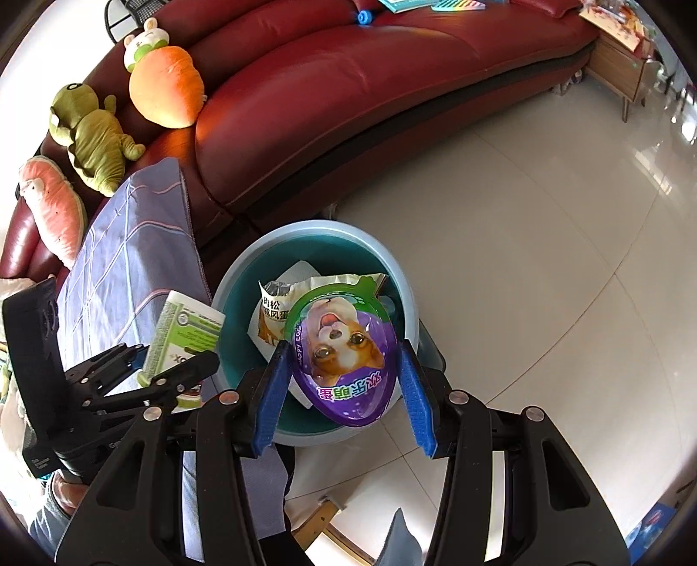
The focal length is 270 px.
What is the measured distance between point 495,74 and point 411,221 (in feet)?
1.722

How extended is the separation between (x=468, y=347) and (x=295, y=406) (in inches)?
18.72

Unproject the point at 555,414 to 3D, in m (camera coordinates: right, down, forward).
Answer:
(0.518, 0.328, 0.441)

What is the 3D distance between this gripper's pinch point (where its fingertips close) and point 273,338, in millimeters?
162

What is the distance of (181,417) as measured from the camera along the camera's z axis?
0.068 m

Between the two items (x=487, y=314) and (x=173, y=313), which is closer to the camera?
(x=173, y=313)

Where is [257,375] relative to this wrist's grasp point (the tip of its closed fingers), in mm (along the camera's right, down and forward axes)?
(-33, -2, -39)

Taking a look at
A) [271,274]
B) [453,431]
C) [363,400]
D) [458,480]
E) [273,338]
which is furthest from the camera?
[271,274]

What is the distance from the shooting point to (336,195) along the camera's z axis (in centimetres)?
66.6

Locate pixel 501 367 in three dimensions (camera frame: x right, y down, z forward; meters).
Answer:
(0.377, 0.207, 0.540)

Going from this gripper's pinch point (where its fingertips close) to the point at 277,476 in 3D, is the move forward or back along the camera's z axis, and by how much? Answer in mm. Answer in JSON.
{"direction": "forward", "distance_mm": 54}

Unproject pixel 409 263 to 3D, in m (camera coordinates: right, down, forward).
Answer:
(0.175, -0.047, 0.705)

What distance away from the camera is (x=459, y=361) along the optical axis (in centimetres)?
58.1

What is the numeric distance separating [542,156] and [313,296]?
1002 millimetres

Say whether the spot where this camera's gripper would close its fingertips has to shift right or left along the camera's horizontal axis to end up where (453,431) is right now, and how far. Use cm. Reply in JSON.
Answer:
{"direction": "right", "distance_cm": 3.1}

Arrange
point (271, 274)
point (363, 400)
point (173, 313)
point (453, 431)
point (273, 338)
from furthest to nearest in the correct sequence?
1. point (271, 274)
2. point (273, 338)
3. point (173, 313)
4. point (363, 400)
5. point (453, 431)

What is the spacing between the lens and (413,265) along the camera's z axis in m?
0.700

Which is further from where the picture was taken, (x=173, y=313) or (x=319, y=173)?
(x=319, y=173)

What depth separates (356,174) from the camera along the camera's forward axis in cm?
63.7

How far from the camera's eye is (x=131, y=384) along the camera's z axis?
210 millimetres

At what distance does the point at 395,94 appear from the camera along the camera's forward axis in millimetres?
459

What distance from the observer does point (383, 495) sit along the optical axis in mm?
511

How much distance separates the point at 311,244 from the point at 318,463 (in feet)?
1.968

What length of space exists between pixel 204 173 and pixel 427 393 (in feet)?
1.851

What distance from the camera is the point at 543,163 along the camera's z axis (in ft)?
2.189

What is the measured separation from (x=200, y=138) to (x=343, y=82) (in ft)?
1.209
